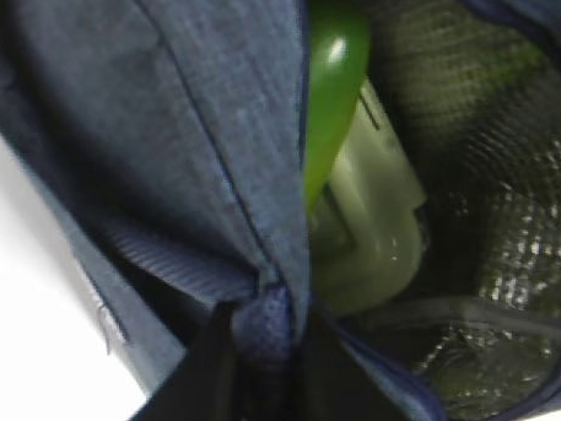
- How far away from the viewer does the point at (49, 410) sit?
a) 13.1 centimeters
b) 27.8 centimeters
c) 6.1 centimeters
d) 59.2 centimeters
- b
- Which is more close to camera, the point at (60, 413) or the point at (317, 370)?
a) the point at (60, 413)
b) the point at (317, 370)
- b
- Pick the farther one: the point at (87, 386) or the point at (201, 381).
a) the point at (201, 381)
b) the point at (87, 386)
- b
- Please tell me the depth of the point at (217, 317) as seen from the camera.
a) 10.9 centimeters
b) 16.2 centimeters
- a
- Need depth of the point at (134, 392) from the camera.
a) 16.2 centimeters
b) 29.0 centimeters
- b
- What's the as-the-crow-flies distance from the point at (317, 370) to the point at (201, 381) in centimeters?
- 1.8 centimeters
